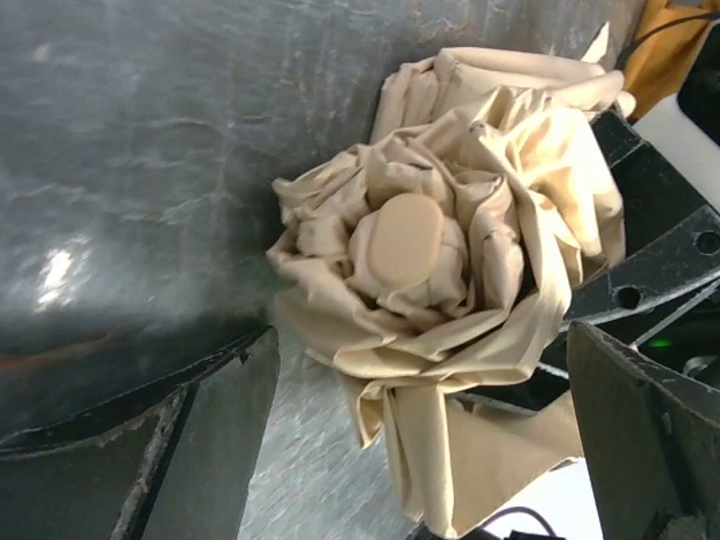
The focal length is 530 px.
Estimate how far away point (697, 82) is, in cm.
19.0
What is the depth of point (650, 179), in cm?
18.9
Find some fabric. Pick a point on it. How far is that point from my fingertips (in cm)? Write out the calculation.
Where the fingertips would meet: pixel (418, 339), depth ~ 14.9 cm
Fabric: pixel (485, 133), depth ~ 12.5 cm
Ahead = object depth - fingertip depth = 12.5 - 14.9 = -2.4 cm
Right of the fingertips ~ 1.6 cm
Down from the fingertips ~ -5.2 cm
Distance = sqrt(ahead**2 + right**2 + down**2) = sqrt((-2.4)**2 + 1.6**2 + (-5.2)**2) = 5.9 cm
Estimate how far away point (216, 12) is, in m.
0.10
